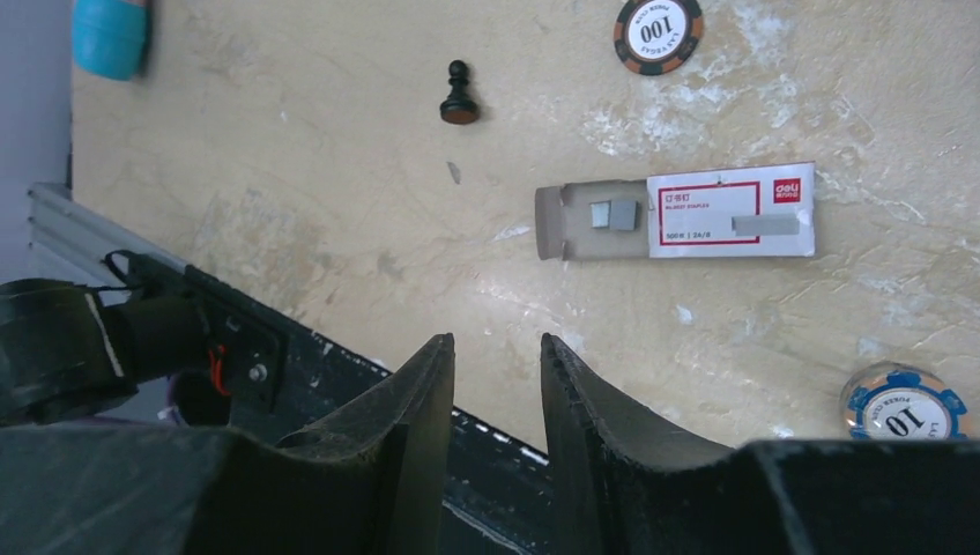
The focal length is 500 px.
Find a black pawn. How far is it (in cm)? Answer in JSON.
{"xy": [460, 110], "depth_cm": 26.7}
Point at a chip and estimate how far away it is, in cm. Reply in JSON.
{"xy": [658, 31], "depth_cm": 23.1}
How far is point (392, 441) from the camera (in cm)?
7.3
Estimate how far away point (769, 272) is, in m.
0.227
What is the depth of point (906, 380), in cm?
19.6
